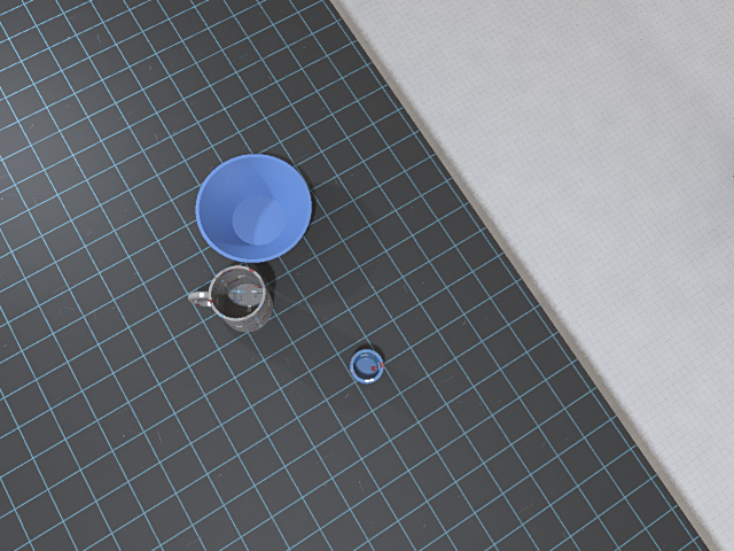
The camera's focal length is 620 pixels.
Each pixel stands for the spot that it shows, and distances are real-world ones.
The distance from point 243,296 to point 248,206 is 0.143 meters.
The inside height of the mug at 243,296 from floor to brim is 0.092 meters.
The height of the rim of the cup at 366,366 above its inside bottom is 0.037 meters.
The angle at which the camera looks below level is 76°.
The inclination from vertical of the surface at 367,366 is 89°.
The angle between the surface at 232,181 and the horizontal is 55°.
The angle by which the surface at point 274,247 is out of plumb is 36°.
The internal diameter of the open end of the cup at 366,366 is 0.038 meters.
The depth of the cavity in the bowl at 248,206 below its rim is 0.055 meters.
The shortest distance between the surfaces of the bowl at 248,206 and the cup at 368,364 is 0.174 meters.
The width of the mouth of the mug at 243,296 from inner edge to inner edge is 0.069 meters.
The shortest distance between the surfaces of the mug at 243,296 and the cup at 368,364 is 0.137 meters.
